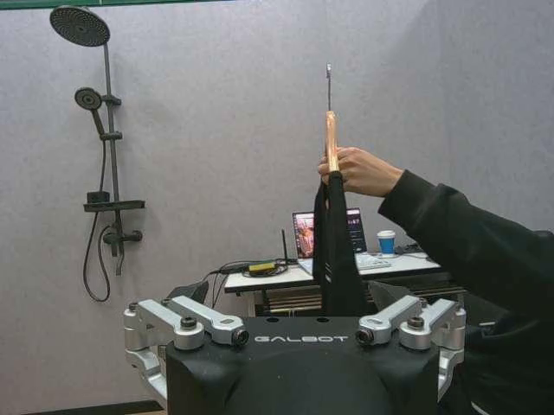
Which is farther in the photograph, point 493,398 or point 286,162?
point 286,162

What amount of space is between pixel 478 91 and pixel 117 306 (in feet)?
6.926

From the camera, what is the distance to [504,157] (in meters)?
1.478

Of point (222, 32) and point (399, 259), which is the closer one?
point (399, 259)

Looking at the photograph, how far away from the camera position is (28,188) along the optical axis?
1.757 meters

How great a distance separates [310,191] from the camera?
1.842 metres

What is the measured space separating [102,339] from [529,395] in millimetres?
1813

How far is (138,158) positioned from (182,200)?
12.50 inches

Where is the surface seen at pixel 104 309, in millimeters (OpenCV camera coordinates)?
(-893, 531, 1775)

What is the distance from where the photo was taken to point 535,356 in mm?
691

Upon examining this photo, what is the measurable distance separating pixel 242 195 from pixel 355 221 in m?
0.603

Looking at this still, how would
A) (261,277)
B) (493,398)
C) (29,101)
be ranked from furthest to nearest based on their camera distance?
(29,101) → (261,277) → (493,398)

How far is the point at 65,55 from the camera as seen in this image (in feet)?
5.810

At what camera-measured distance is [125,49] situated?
5.873 ft

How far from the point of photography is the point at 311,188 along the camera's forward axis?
1.843 m

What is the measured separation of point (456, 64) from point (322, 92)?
0.703 m

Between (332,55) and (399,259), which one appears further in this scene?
(332,55)

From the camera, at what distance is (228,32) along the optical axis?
1821mm

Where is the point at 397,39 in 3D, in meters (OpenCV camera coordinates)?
(0.693, -0.952, 1.879)

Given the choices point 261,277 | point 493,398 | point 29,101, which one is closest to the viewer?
point 493,398

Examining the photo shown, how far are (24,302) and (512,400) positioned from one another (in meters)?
2.090

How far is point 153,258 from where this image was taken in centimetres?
179.3

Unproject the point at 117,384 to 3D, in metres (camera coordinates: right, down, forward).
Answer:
(-0.827, 0.927, 1.776)
